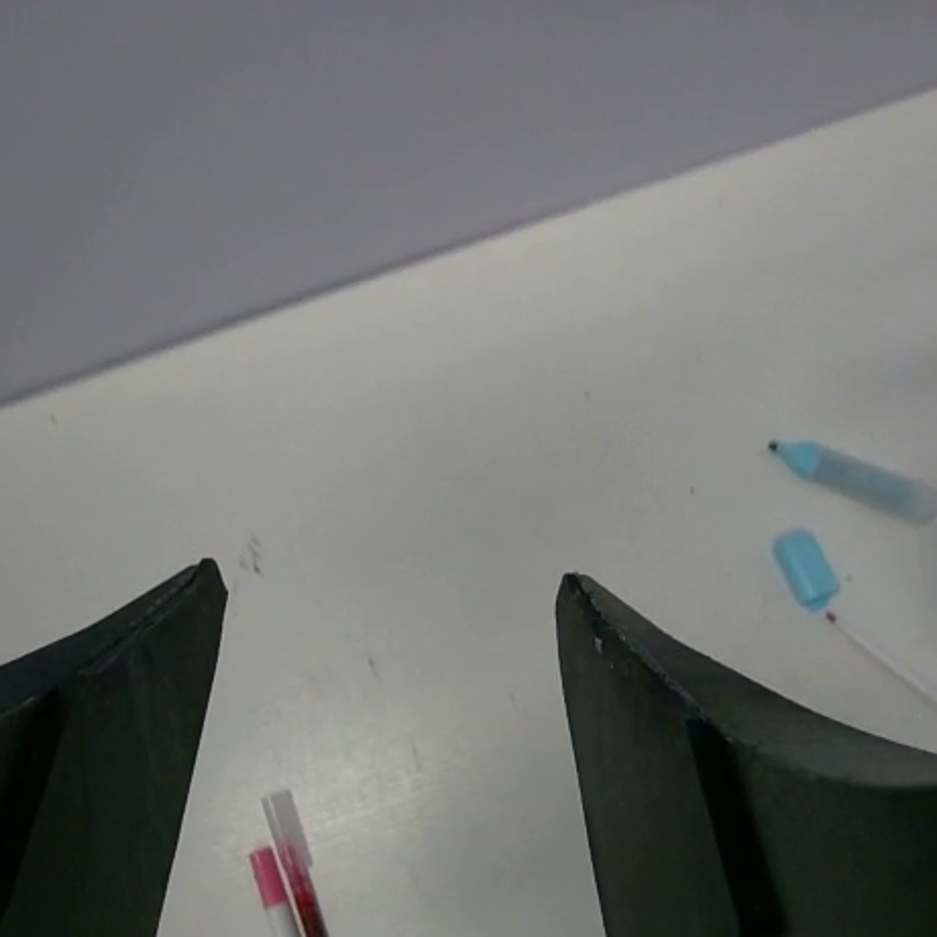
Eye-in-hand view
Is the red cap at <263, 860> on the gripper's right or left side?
Left
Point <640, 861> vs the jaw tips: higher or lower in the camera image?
Lower
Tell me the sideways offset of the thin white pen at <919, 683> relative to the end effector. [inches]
Right by 11.4 inches
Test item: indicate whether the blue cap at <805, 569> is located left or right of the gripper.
Right
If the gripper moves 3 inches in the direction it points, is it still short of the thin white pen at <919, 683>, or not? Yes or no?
Yes
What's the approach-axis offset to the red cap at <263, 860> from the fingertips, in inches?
1.6 inches
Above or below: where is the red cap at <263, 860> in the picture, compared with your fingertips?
Below
